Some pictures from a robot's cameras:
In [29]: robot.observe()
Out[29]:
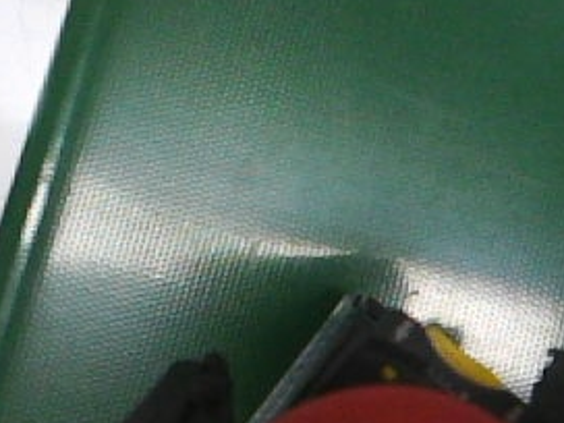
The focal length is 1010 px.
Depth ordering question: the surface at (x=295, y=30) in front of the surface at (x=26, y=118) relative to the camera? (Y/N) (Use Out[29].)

Y.

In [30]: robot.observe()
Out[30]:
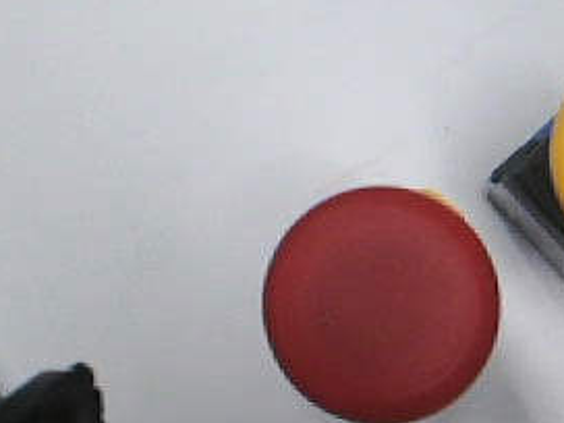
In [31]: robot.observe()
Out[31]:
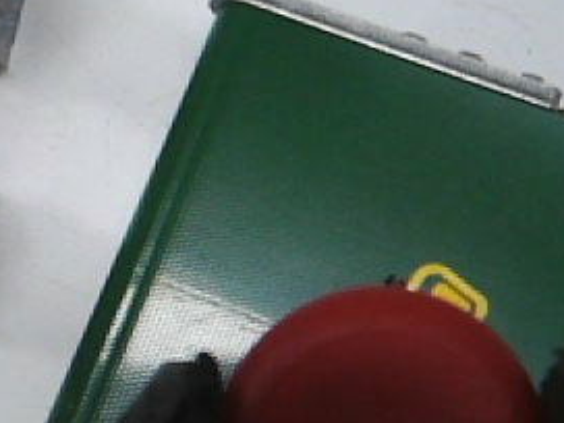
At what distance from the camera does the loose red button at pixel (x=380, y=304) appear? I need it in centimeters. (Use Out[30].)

16.0 centimetres.

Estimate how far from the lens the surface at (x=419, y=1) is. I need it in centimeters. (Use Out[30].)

24.2 centimetres.

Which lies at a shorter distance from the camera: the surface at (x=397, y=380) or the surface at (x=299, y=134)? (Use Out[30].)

The surface at (x=397, y=380).

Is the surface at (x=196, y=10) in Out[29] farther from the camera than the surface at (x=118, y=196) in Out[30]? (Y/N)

N.

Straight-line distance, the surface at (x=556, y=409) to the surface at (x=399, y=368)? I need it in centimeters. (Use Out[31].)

1.9 centimetres.

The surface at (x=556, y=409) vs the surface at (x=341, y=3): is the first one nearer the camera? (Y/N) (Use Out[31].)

Y.

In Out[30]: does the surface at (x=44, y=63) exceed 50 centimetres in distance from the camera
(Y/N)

N.

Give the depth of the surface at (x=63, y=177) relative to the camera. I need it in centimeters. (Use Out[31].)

28.7 centimetres.

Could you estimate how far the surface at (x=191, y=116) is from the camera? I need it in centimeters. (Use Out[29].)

18.0 centimetres.

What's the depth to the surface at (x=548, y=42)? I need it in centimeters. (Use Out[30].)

23.8 centimetres.

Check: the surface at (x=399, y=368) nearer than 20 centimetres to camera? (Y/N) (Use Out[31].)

Y.

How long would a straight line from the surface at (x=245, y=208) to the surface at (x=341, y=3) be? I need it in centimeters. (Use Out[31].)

10.3 centimetres.

